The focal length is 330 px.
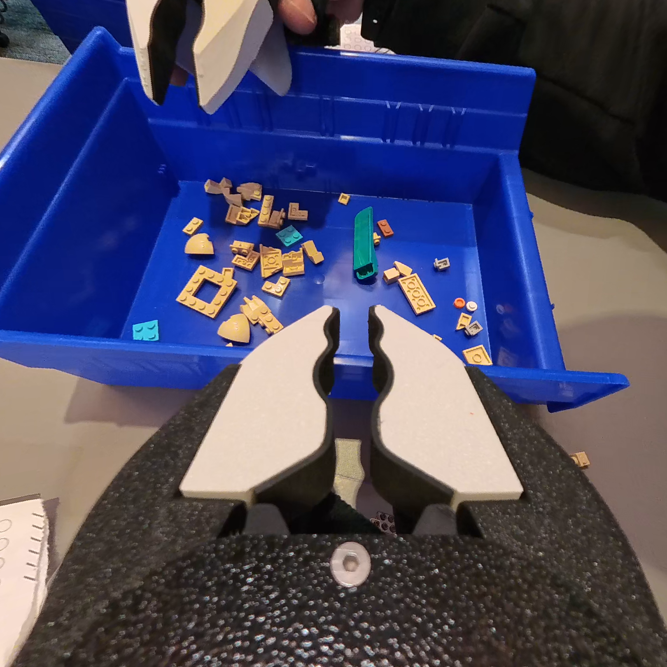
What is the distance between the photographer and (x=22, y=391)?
0.746ft

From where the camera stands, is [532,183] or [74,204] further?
[532,183]

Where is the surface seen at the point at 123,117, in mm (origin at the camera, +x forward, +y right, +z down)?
(237, -140, -146)

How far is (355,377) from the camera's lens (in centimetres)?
15.6

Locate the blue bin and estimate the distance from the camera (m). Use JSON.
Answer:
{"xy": [67, 216], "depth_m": 0.199}

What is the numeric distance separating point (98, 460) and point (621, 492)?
322mm

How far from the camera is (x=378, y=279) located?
0.259 metres

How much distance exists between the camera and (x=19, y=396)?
22.6 centimetres

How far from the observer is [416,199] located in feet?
0.959

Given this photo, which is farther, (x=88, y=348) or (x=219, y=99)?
(x=219, y=99)

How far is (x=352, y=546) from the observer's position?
5.1 cm

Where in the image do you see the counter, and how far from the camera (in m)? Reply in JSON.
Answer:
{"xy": [628, 327], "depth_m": 0.243}

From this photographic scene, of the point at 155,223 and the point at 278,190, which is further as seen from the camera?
the point at 278,190

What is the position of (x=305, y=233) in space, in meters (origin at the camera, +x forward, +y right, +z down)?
(0.279, -0.021, -0.083)

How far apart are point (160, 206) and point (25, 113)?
204 millimetres

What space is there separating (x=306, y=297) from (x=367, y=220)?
0.274 feet

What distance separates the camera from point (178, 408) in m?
0.221

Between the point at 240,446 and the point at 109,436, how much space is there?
0.188 m

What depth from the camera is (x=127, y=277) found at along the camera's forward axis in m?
0.244
